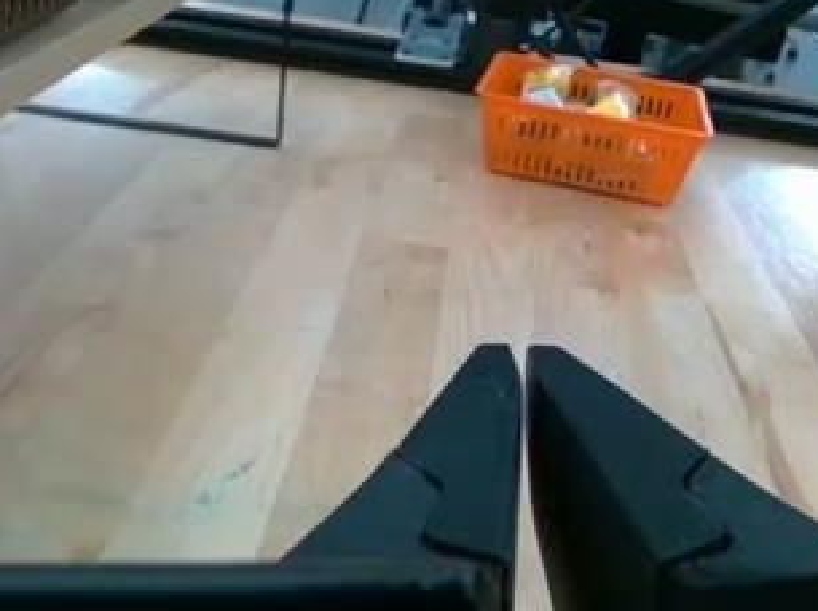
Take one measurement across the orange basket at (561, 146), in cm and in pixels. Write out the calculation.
Physical size ~ 14.2 cm
Opposite edges: (482, 106), (698, 150)
Size in the image = sqrt((698 - 482)**2 + (150 - 106)**2) = 220 px
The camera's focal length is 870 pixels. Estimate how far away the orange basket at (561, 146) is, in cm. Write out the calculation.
Depth = focal length * physical size / size in the image = 870 * 14.2 / 220 = 56.2 cm
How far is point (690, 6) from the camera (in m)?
0.937
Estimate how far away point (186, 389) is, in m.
0.355
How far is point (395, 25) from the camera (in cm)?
92.5
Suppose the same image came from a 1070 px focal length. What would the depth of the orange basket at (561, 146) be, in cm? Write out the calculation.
Depth = focal length * physical size / size in the image = 1070 * 14.2 / 220 = 69.1 cm
